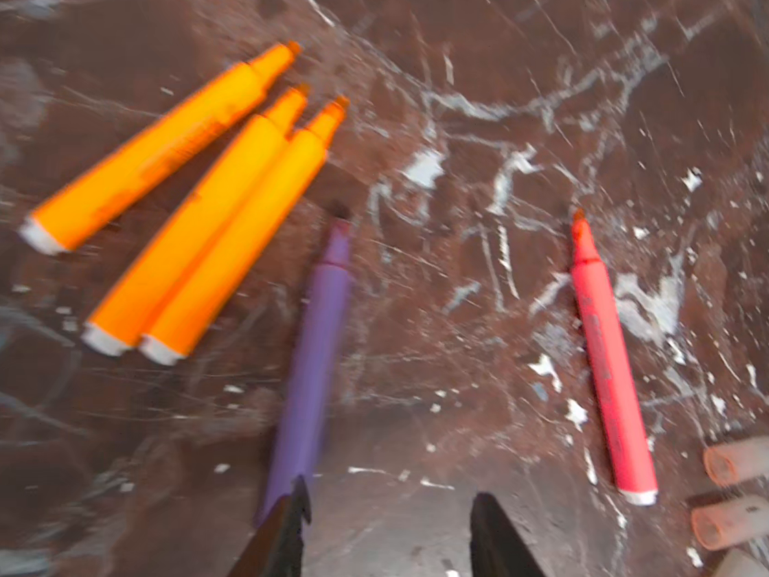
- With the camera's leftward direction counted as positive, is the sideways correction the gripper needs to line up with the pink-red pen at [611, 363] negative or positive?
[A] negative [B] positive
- A
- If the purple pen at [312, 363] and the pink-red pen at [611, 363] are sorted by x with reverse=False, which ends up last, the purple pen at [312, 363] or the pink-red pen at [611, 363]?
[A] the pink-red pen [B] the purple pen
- A
